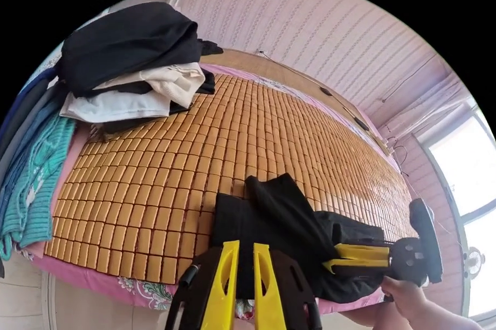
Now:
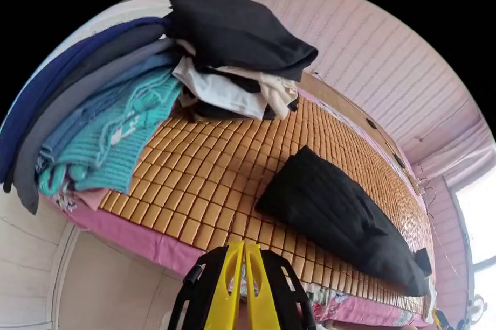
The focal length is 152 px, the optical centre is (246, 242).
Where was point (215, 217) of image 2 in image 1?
[119, 239]
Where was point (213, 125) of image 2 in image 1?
[123, 138]
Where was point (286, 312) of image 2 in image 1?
on the gripper
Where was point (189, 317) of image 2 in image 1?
on the gripper
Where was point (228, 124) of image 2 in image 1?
[138, 131]
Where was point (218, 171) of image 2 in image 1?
[121, 189]
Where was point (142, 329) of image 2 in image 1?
out of view
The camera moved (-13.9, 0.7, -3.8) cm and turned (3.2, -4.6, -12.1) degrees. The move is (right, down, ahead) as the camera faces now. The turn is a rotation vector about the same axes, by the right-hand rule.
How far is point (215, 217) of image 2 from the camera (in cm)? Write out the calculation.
In image 1: (119, 239)
Lens distortion: too large to triangulate
Depth ≈ 25.8 cm
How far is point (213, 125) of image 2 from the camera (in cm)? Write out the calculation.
In image 1: (123, 138)
Lens distortion: too large to triangulate
Depth ≈ 31.9 cm
